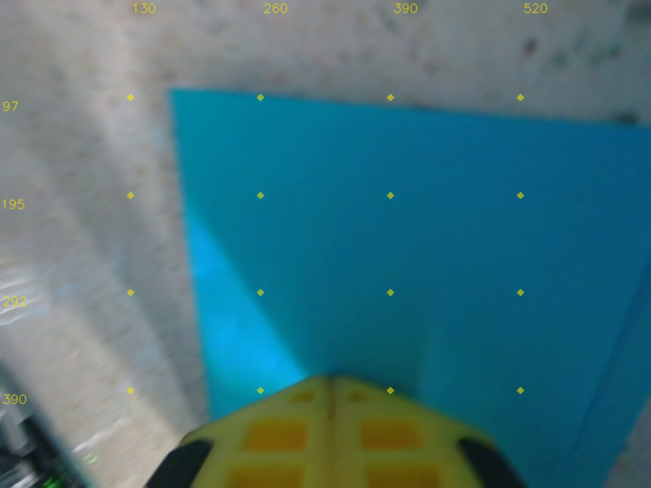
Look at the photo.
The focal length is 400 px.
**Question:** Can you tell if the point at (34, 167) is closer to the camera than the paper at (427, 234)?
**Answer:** no

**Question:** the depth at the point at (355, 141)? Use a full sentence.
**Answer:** The range from the camera to the point at (355, 141) is 2.9 inches.

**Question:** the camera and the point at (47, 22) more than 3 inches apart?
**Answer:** yes

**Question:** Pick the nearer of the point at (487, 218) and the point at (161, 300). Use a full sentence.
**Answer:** Checking the point at (487, 218) against the point at (161, 300), the one with less depth is the point at (487, 218).

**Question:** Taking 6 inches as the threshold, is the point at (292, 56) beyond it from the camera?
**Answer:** no

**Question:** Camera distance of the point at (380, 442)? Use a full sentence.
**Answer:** The distance between the lens and the point at (380, 442) is 2.9 inches.

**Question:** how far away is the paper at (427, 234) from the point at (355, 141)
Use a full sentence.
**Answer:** Between the point at (355, 141) and the paper at (427, 234), the distance is 0.8 inches.

